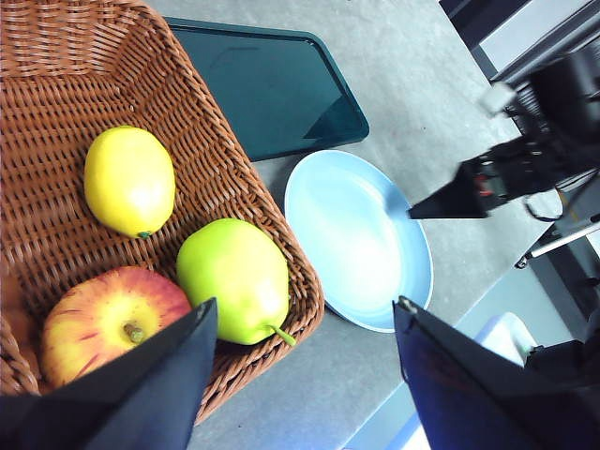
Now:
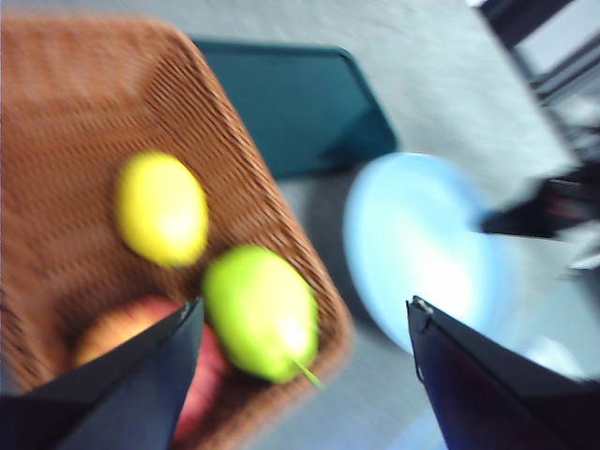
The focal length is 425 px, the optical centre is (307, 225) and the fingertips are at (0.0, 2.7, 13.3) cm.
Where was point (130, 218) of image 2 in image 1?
[100, 190]
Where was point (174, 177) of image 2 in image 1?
[144, 148]
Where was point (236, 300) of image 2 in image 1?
[212, 269]
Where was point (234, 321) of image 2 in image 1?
[210, 290]
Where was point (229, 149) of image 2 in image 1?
[202, 126]
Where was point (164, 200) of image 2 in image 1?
[134, 170]
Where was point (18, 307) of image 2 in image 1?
out of view
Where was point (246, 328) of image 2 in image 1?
[222, 296]
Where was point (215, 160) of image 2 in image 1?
[187, 136]
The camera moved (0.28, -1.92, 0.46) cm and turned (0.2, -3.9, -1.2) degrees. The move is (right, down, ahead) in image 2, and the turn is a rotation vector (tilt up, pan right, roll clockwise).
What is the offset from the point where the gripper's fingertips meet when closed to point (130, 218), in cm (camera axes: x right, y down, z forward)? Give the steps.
In image 1: (100, 190)
Lens distortion: small
Without the rotation = (100, 190) rotated by (-0.2, 3.9, 1.2) degrees = (135, 189)
Shift in y = 189 - 218 = -29 px
Pixels from centre = 189 - 225 = -36 px
Depth = (focal length * move down - pixels from centre * move ahead) / shift = (425 * (-1.92) - (-36) * 0.46) / (-29) = (-816 - (-16.56)) / (-29) = -799.44 / (-29) = 27.6 cm
Right of the camera = (x - centre x) * depth / focal length = (130 - 307) * 27.6 / 425 = -11.5 cm
Down from the camera = (y - centre y) * depth / focal length = (218 - 225) * 27.6 / 425 = -0.5 cm
From the fingertips = (right, down, depth) - fingertips = (-11.5, -0.5, 27.6) - (0.0, 2.7, 13.3) = (-11.5, -3.2, 14.3) cm
Would closing now pinch that exact spot? no
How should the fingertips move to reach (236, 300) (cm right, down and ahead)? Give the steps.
In image 1: (212, 269)
Lens distortion: small
Without the rotation = (212, 269) rotated by (-0.2, 3.9, 1.2) degrees = (241, 268)
Shift in y = 268 - 300 = -32 px
Pixels from centre = 268 - 225 = 43 px
Depth = (focal length * move down - pixels from centre * move ahead) / shift = (425 * (-1.92) - 43 * 0.46) / (-32) = (-816 - 19.78) / (-32) = -835.78 / (-32) = 26.1 cm
Right of the camera = (x - centre x) * depth / focal length = (236 - 307) * 26.1 / 425 = -4.4 cm
Down from the camera = (y - centre y) * depth / focal length = (300 - 225) * 26.1 / 425 = 4.6 cm
From the fingertips = (right, down, depth) - fingertips = (-4.4, 4.6, 26.1) - (0.0, 2.7, 13.3) = (-4.4, 1.9, 12.8) cm
Would closing now pinch that exact spot? no
